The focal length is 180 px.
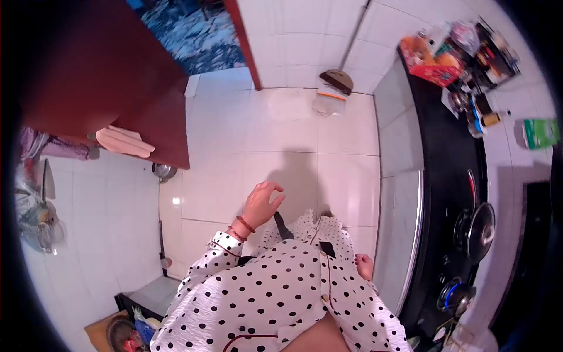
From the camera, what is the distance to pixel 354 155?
55.03 inches

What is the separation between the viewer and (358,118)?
1391mm

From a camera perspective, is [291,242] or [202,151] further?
[202,151]

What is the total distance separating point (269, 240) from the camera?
1.898 ft

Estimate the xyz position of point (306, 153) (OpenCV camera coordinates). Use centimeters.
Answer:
(12.2, -25.1, 140.1)

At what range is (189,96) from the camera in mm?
1395

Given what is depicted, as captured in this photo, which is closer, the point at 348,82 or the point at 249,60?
the point at 249,60

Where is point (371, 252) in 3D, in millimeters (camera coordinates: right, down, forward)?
(699, 579, 1370)

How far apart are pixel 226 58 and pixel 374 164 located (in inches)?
69.91

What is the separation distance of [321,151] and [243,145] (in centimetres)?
63.0

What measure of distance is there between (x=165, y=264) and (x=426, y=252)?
1.959 m

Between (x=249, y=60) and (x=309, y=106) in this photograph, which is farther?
(x=309, y=106)

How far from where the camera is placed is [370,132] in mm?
1383

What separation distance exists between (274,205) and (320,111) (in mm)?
1168

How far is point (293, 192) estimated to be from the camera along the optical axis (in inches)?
55.57

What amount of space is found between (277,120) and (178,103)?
0.985m

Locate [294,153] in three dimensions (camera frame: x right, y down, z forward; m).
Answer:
(0.032, -0.247, 1.405)

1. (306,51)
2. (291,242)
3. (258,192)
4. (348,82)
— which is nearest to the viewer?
(291,242)

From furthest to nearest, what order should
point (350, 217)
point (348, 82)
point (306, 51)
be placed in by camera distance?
point (350, 217), point (348, 82), point (306, 51)

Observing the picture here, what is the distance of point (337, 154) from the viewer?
4.589 ft

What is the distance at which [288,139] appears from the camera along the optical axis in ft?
4.540

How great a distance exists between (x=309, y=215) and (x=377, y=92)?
46.28 inches

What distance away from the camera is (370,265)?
1.910ft
